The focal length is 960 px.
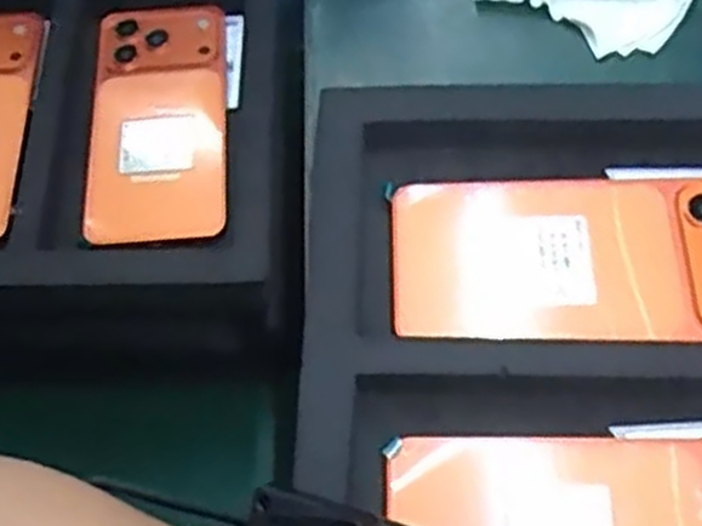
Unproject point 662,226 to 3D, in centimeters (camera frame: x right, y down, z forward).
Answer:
(12.8, -1.5, 39.9)

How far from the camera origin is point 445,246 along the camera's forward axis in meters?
0.398

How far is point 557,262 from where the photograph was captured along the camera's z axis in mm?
393

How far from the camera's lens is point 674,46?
0.471 metres

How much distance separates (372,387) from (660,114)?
17.6 cm

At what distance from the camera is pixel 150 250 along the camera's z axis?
49.8cm

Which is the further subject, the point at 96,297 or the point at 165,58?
the point at 165,58

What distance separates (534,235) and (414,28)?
148mm

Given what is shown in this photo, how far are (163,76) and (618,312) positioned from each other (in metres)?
0.309

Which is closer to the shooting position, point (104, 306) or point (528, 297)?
point (528, 297)

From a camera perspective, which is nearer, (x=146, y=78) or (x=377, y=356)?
(x=377, y=356)

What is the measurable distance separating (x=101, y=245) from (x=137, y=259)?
0.023m

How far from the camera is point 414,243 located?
0.401 meters

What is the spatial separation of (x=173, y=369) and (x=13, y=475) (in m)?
0.267

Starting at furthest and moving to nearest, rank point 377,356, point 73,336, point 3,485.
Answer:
1. point 73,336
2. point 377,356
3. point 3,485

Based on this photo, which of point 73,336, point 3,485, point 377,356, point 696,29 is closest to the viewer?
point 3,485

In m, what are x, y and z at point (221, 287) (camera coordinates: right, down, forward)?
(-0.066, 0.013, 0.487)

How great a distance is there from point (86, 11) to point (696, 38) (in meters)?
0.344

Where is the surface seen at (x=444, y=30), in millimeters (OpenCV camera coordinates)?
(47, -118, 490)

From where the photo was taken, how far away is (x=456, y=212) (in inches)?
15.99

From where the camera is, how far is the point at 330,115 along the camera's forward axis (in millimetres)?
425

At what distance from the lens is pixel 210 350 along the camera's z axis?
56.1cm

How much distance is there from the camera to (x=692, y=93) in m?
0.420
